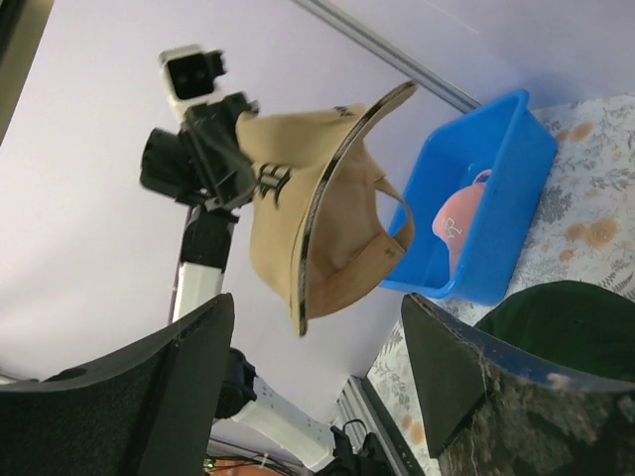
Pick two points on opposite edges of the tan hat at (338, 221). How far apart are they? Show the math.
True span ≈ 16.6 cm
Endpoints: (325, 110), (348, 305)
Span in the image = sqrt((348 - 325)^2 + (305 - 110)^2) = 196 px
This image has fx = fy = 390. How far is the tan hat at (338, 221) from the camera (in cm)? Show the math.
Depth = focal length * true span / span in the image = 390 * 16.6 / 196 = 33.0 cm
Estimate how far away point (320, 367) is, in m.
1.00
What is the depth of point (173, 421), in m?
0.08
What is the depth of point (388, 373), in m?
0.87
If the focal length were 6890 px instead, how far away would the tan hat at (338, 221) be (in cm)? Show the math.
Depth = focal length * true span / span in the image = 6890 * 16.6 / 196 = 583.5 cm
